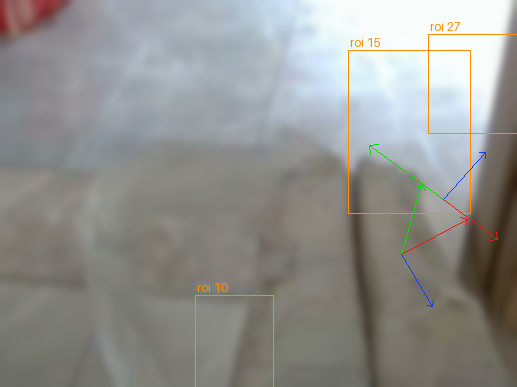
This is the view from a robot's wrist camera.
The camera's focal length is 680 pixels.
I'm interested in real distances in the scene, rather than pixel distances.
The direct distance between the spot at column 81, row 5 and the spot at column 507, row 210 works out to 1.20 m.
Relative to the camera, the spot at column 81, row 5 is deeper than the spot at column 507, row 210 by 0.83 m.
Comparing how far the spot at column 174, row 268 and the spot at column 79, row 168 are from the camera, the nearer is the spot at column 174, row 268.
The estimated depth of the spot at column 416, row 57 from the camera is 1.41 m.
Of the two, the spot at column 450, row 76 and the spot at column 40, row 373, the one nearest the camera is the spot at column 40, row 373.
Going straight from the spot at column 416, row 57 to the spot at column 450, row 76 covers 0.09 m.
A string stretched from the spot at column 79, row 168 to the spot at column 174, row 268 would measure 0.32 m.
